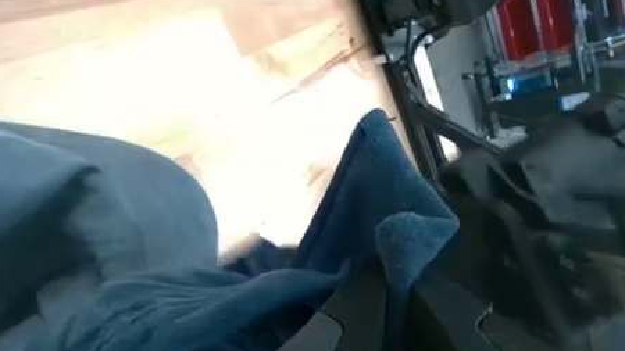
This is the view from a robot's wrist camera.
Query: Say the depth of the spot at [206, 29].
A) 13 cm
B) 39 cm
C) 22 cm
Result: B
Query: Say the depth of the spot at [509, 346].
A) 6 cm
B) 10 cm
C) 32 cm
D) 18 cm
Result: A
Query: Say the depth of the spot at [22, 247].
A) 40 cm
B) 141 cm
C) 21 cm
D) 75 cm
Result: C
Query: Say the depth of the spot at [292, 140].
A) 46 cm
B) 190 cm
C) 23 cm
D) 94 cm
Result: A
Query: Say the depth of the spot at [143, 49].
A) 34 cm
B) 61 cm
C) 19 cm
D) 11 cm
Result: A
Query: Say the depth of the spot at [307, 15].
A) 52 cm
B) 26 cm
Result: A
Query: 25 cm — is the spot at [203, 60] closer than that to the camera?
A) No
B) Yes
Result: A
